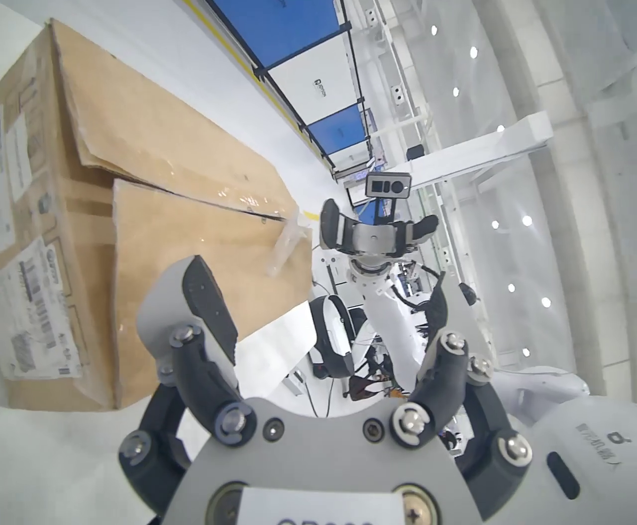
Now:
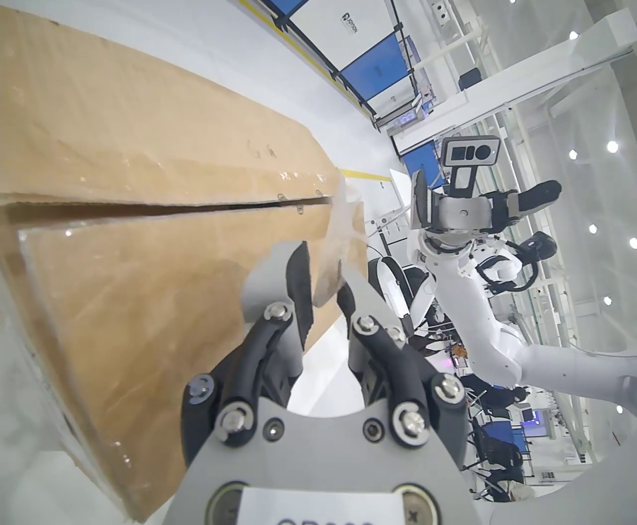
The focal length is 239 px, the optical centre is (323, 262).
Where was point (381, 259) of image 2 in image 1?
[328, 297]
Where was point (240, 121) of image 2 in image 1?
[226, 151]
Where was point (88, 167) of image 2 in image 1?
[133, 158]
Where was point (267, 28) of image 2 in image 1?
[248, 76]
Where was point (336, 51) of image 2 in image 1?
[305, 108]
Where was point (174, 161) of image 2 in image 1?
[182, 168]
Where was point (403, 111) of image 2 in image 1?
[358, 169]
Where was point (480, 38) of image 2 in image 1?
[427, 121]
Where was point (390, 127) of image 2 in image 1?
[347, 180]
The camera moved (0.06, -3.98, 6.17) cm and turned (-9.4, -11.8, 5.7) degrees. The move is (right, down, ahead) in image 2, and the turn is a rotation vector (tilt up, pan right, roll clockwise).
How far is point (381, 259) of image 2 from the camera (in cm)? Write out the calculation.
Same point in image 1: (328, 297)
Lens distortion: small
With the camera's turn undone = (328, 297) rotated by (9.4, 11.8, -5.7) degrees = (379, 255)
Disparity in y = 255 - 259 = -4 px, too small to triangulate
Depth ~ 205.9 cm
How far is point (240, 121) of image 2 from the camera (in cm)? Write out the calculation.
Same point in image 1: (226, 151)
Lens distortion: small
With the camera's turn undone = (226, 151) rotated by (9.4, 11.8, -5.7) degrees = (261, 117)
Disparity in x = 261 - 240 = 21 px
Pixels from centre = 261 - 323 = -62 px
Depth = (focal length * move right - pixels from centre * move ahead) / disparity = (239 * 0.06 - (-62) * 6.17) / 21 = (14.34 - (-382.54)) / 21 = 396.88 / 21 = 18.9 cm
